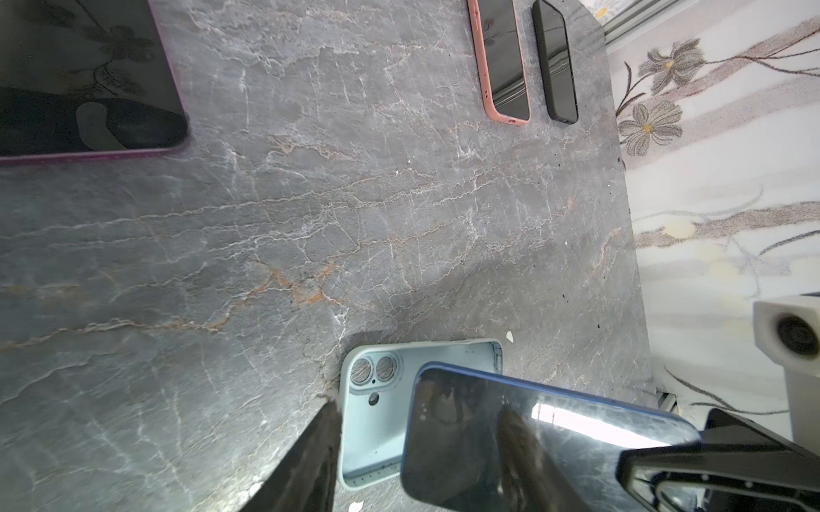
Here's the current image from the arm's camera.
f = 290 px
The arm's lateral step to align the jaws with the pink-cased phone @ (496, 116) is 3.3 in to the right.
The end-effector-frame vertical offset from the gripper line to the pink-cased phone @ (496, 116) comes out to 2.9 in up.
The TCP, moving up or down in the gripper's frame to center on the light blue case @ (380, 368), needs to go 2.5 in down.
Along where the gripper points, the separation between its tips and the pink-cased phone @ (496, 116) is 10.2 in.
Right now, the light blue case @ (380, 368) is 4.0 in from the gripper tips.
